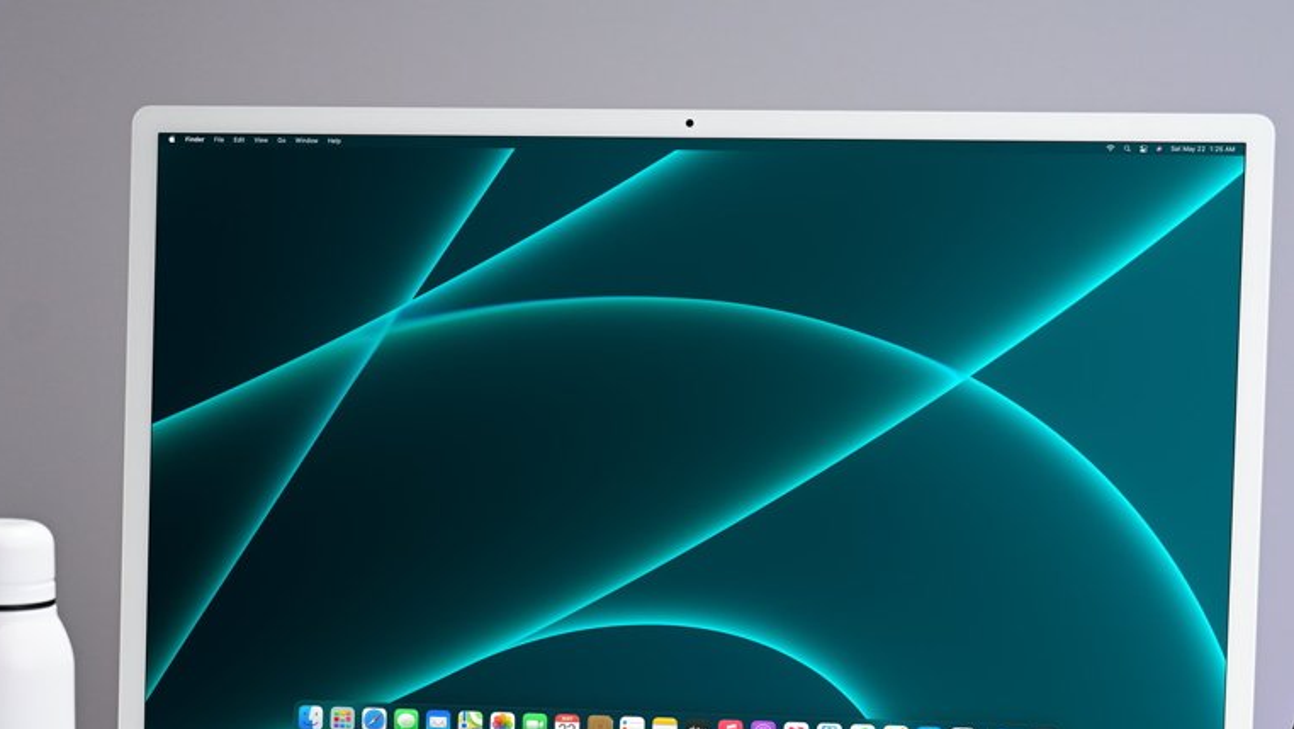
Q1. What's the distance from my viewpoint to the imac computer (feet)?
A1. Approximately 5.3 feet

